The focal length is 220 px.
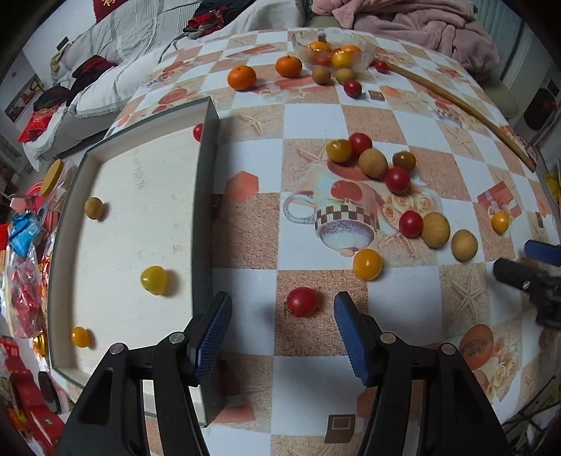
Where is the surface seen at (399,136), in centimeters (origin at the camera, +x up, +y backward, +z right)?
(11.1, -19.0, 12.6)

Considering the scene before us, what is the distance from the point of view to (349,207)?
0.166m

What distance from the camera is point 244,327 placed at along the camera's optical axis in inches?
5.62

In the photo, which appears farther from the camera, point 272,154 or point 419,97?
point 419,97

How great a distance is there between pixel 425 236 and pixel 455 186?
0.290 feet

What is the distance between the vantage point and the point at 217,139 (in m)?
0.207

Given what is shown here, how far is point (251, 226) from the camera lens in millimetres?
168

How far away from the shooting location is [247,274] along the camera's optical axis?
15.5cm

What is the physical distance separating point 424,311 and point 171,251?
0.679ft

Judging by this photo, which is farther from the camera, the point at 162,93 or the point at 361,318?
the point at 162,93

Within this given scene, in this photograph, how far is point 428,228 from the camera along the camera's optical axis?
136 millimetres

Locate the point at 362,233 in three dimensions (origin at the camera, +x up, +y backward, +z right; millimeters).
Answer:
(5, -158, 61)

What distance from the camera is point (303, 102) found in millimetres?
216

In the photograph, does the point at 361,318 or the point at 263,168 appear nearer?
the point at 361,318

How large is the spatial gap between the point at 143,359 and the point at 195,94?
1.086ft

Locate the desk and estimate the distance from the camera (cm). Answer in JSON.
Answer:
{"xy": [403, 105], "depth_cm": 20.9}

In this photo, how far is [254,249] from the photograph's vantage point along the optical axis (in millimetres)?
162

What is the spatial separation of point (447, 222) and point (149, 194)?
0.268 meters
